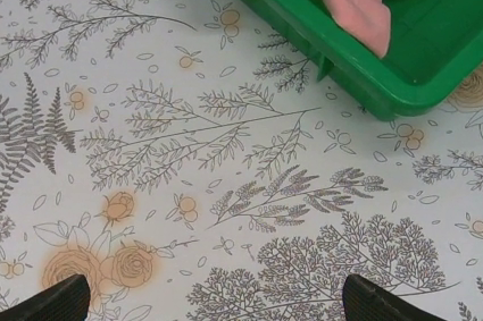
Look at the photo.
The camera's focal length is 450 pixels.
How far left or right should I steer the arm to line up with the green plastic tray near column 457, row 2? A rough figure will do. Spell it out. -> Right one hundred fifty-three millimetres
